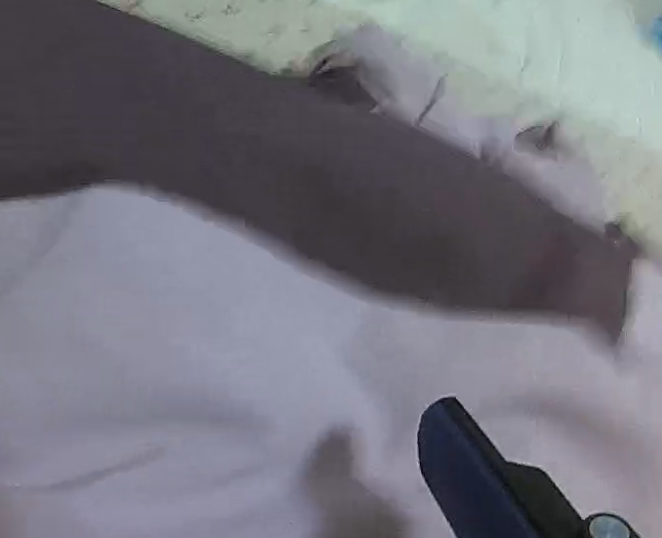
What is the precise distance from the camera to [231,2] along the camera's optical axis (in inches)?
13.47

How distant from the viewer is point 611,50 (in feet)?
1.87

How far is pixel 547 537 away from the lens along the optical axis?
0.08m

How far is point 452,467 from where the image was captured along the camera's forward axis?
10.6 centimetres

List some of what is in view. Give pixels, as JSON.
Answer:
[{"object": "large lilac garment", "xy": [217, 369]}, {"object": "dark purple band", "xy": [217, 135]}]

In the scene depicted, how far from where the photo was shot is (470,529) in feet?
0.32

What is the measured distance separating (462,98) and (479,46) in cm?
10.7

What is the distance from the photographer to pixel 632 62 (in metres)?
0.58

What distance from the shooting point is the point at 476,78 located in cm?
43.4

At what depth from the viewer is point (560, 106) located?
49.9 centimetres

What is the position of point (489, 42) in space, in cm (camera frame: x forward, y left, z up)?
(47.9, -14.5, 18.7)

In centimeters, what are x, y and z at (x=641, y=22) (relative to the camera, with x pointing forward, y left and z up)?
(69.3, -44.7, 31.4)
